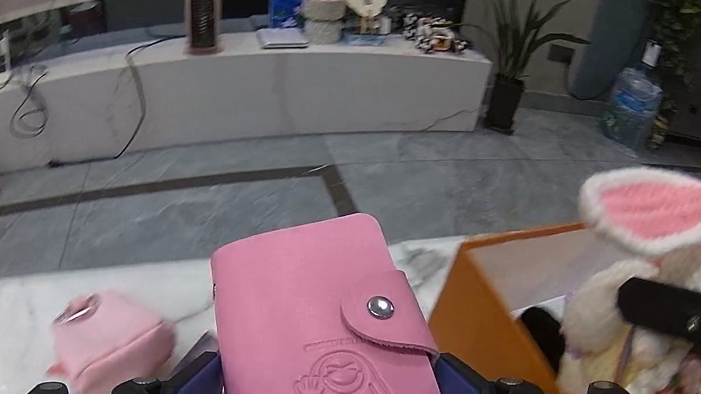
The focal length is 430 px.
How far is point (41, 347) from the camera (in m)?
0.331
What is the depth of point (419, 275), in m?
0.441
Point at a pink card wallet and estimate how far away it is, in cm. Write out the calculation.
Pixel: (326, 342)
Edges: (223, 368), (429, 332)
Size in pixels = √((429 − 223)² + (368 − 332)²) = 209 px
Actual size ≈ 7.0 cm
Distance = focal length × actual size / size in pixels = 430 × 7.0 / 209 = 14.4 cm
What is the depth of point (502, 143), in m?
1.566
